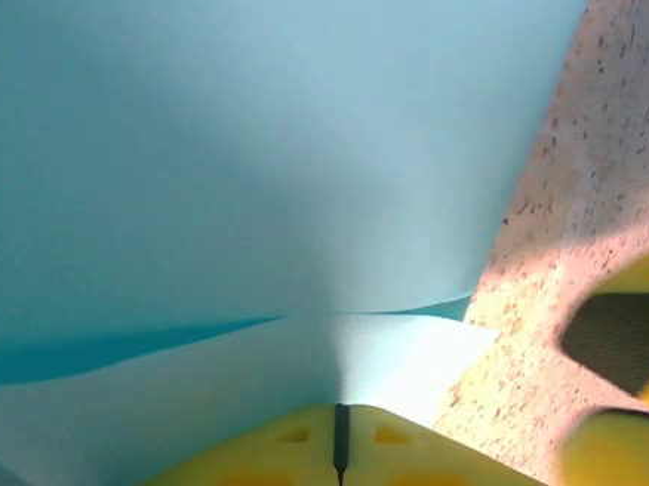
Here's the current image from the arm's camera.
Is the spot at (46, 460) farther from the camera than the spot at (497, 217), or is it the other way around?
The spot at (497, 217).
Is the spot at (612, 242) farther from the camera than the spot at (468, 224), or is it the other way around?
The spot at (612, 242).
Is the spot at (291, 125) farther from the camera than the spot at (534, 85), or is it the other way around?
The spot at (534, 85).
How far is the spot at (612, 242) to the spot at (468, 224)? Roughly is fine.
Approximately 3 in.
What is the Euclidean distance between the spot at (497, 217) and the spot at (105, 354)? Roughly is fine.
Approximately 3 in.
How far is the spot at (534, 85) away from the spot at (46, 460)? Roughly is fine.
Approximately 4 in.
